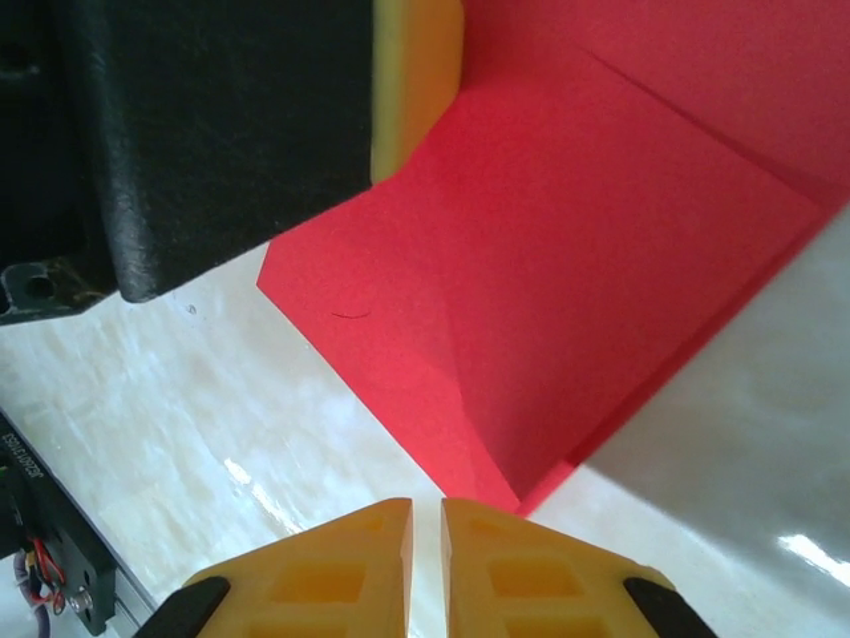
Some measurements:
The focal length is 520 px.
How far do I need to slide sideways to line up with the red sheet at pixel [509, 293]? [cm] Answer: Roughly 1.6 cm right.
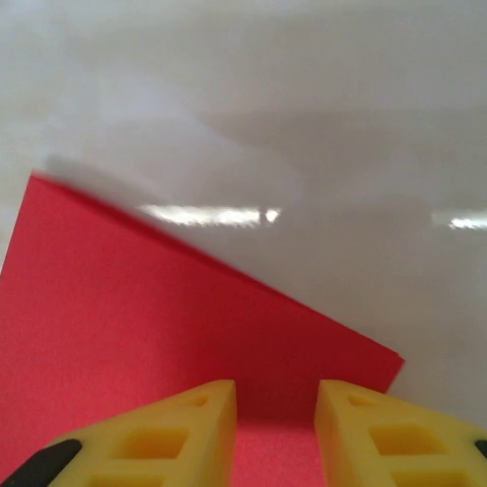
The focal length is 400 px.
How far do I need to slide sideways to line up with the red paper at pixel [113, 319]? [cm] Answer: Roughly 4.1 cm left.
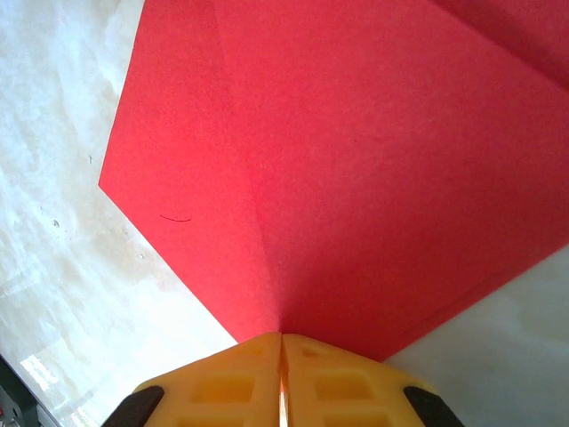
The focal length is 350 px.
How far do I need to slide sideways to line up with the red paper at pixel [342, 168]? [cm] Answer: Roughly 1.0 cm right.
